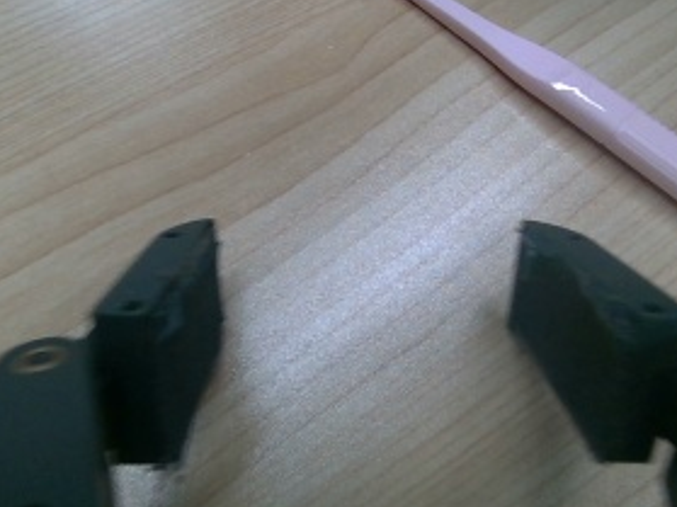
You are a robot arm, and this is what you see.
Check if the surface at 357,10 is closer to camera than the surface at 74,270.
no

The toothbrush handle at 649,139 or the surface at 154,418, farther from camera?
The toothbrush handle at 649,139 is the farther one.

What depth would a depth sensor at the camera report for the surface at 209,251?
That's 3.5 inches.

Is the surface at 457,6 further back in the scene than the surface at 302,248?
yes

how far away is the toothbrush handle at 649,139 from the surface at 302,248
Somewhere around 3.4 inches.

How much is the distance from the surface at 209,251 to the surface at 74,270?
About 1.7 inches.

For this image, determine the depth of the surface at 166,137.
Depth: 5.0 inches.

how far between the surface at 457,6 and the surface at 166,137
About 3.3 inches, straight-line.

